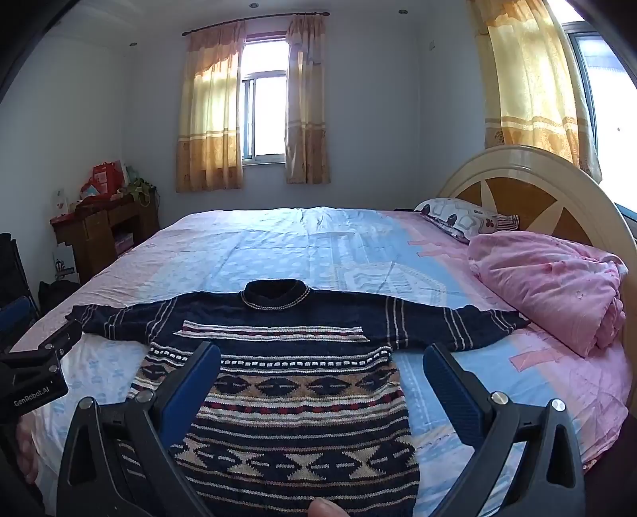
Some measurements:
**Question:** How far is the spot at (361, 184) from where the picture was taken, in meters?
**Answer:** Looks like 2.236 m.

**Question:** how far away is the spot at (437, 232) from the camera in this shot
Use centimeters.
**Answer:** 110.6 cm or so.

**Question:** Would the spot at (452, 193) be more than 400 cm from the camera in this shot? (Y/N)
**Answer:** N

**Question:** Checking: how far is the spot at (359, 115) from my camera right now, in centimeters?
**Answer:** It's about 195.8 cm away.

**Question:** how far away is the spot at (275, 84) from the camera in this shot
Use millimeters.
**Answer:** I'd say 1847 mm.

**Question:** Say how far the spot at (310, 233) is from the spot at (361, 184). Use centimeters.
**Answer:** I get 143.4 cm.

